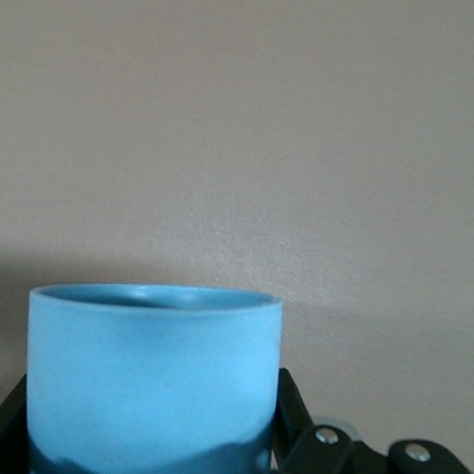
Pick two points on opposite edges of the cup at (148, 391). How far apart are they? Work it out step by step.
Physical size ≈ 6.9 cm
Endpoints: (27, 391), (276, 391)
Size in pixels = 276 − 27 = 249 px
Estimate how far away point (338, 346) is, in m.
0.206
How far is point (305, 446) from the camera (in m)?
0.105
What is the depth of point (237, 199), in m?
0.212
